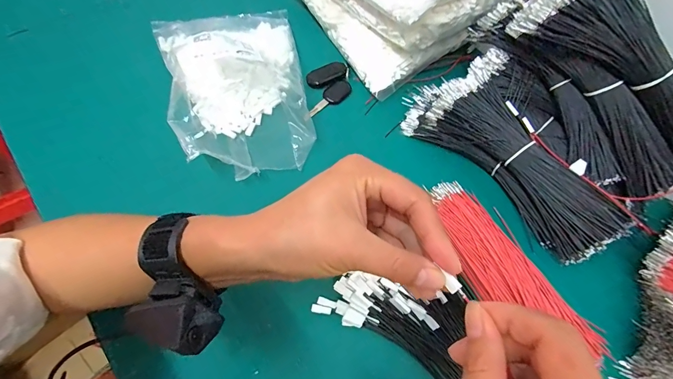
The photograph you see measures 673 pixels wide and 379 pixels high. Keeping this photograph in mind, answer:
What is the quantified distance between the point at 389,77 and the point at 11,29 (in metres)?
0.742

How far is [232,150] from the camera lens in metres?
0.409

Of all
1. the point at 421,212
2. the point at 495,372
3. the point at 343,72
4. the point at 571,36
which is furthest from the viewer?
the point at 343,72

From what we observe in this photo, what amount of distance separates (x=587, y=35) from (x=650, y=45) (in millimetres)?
49

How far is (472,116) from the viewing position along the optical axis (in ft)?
1.260

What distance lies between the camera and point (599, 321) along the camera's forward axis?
1.165 ft

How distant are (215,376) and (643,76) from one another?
0.481 meters

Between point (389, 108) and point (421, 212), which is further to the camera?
point (389, 108)

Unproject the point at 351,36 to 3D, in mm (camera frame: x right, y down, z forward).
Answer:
(21, -208, 464)

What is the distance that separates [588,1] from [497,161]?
0.169m

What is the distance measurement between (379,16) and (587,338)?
16.44 inches

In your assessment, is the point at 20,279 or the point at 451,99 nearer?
the point at 20,279

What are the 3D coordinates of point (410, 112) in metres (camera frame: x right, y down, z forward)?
(0.094, -0.098, 0.430)

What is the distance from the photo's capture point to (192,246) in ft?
0.711

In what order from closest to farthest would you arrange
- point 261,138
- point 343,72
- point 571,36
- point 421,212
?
point 421,212, point 571,36, point 261,138, point 343,72

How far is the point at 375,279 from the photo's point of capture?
1.107 ft

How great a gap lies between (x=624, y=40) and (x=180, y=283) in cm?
42.8

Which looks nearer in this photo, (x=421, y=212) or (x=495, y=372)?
(x=495, y=372)

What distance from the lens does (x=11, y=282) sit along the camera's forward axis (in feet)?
0.761

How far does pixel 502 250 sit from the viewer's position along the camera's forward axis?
0.363m

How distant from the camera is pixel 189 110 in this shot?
35.5cm

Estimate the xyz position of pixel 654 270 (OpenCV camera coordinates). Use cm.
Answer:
(31.8, 8.1, 34.1)

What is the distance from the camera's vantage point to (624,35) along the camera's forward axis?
0.313m
